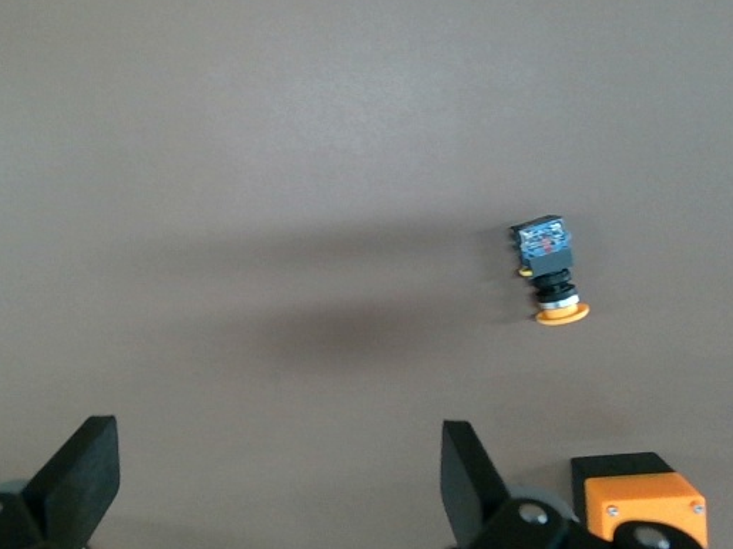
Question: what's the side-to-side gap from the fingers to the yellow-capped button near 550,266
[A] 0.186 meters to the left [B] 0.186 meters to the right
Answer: [B]

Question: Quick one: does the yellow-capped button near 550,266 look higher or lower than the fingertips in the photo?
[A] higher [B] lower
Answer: [A]

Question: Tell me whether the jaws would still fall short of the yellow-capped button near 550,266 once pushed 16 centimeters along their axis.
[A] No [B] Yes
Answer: [B]

